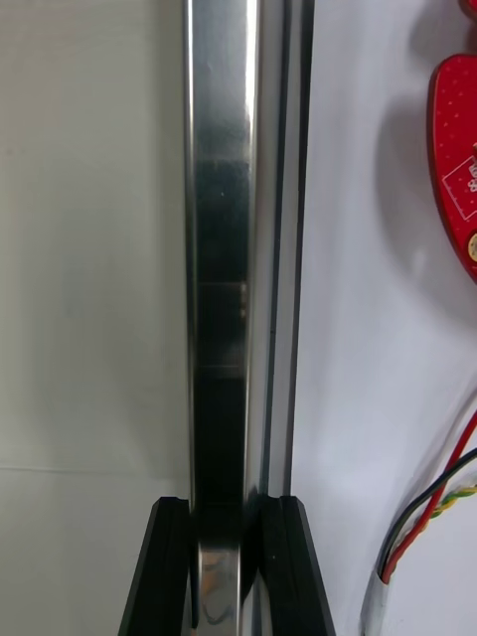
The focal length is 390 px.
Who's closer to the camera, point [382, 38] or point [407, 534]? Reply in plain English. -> It looks like point [382, 38] is nearer.
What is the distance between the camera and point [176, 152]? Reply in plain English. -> I'd estimate 87 mm.
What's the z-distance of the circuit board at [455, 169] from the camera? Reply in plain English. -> Roughly 71 mm from the viewpoint.
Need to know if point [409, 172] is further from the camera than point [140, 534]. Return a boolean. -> False
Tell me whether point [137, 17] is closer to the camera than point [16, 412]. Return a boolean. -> True
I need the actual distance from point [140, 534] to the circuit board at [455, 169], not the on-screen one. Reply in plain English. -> Just about 126 mm.
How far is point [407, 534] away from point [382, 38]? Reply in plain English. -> The distance is about 129 mm.
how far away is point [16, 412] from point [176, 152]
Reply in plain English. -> Approximately 81 mm.
